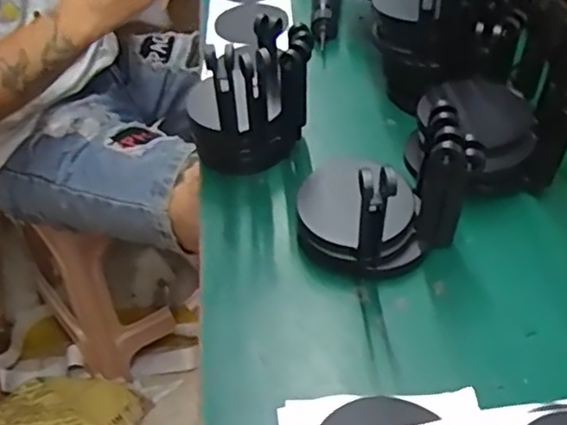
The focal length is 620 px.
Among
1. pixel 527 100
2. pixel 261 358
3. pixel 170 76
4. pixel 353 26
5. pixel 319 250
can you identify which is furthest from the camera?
pixel 170 76

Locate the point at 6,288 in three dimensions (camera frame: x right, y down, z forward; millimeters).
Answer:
(-686, 190, 1485)

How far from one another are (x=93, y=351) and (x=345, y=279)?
2.730ft

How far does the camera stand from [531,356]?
483 millimetres

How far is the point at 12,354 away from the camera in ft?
4.180

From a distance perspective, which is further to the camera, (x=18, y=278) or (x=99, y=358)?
(x=18, y=278)

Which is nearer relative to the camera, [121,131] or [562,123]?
[562,123]

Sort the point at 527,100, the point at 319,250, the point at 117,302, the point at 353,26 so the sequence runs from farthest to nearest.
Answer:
the point at 117,302 → the point at 353,26 → the point at 527,100 → the point at 319,250

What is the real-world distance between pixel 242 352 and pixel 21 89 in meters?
0.437

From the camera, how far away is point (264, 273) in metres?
0.553

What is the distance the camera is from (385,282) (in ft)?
1.724

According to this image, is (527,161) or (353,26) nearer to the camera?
(527,161)

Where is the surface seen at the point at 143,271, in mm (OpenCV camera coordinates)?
(-337, 142, 1460)

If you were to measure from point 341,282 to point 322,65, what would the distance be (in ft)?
1.136

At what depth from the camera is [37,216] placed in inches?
34.63

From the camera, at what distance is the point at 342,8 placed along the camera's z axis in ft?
2.679

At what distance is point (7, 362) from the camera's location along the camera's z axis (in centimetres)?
125.5

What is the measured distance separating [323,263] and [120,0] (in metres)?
0.416

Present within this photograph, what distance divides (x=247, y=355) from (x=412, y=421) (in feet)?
0.531

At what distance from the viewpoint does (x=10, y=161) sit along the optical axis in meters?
0.851

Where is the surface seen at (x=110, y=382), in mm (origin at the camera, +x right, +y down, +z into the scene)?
(-357, 350, 1246)

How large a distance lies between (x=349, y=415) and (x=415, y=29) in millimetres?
406

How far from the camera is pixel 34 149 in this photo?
2.737 ft
